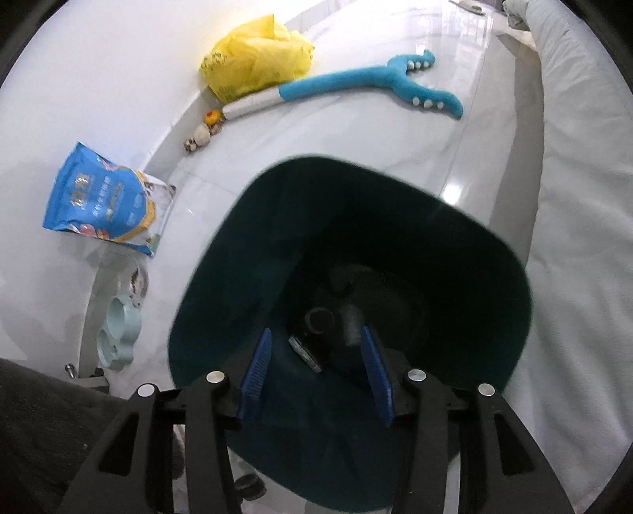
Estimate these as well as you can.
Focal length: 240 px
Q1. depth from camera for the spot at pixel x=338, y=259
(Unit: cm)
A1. 37.7 centimeters

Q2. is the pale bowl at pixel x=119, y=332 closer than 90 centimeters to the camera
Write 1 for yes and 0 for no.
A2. 1

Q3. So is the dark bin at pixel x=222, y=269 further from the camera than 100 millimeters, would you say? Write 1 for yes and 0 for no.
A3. 1

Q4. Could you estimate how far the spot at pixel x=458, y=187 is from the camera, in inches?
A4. 15.7 inches

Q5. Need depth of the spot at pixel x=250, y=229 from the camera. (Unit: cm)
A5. 19.0 centimeters

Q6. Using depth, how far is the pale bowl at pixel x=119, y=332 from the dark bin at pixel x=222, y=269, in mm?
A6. 639 millimeters

